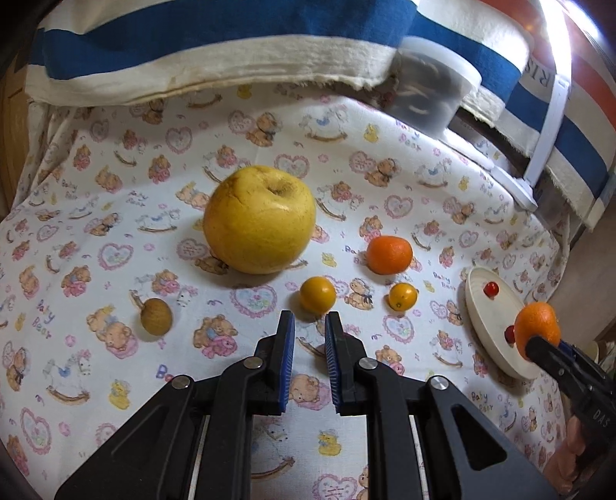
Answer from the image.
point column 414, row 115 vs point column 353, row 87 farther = point column 414, row 115
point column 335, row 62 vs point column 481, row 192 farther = point column 481, row 192
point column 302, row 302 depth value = 17.5 centimetres
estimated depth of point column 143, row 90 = 12.6 centimetres
